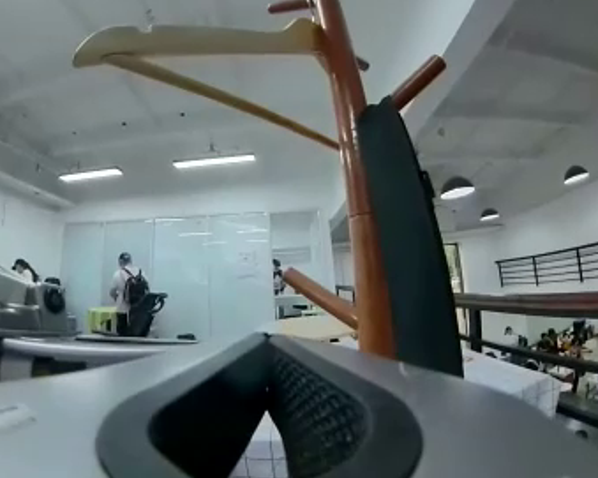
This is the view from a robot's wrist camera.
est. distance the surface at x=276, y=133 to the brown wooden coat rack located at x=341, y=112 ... 166.6 in
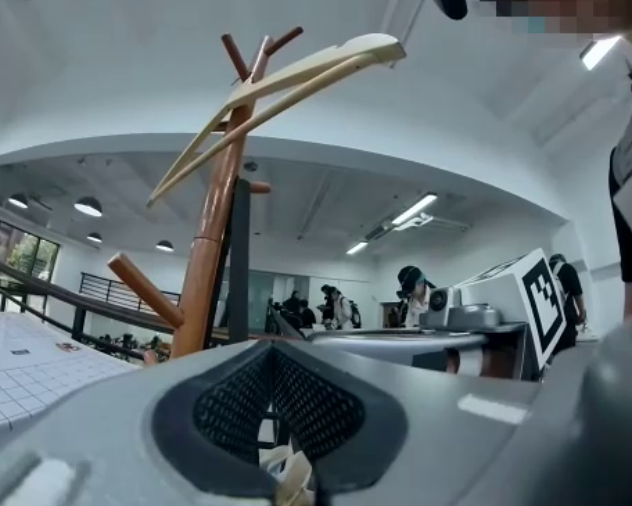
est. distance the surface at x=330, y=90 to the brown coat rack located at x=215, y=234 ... 70.8 in
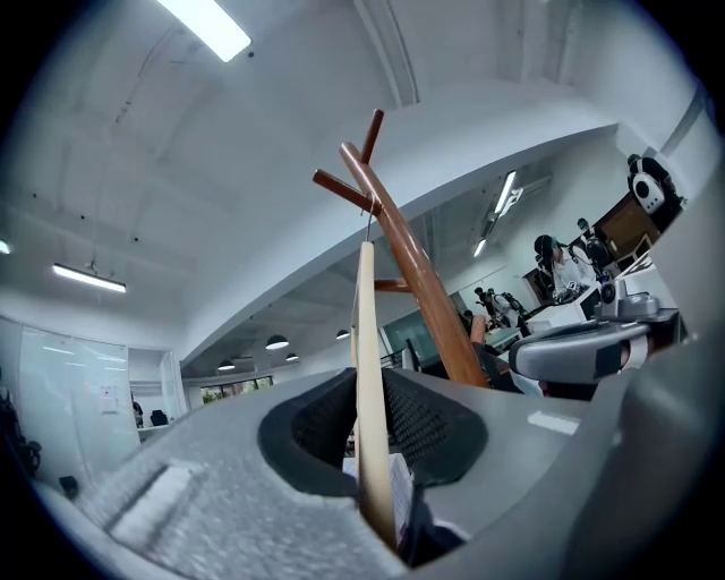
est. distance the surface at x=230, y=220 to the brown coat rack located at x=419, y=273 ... 107.0 in
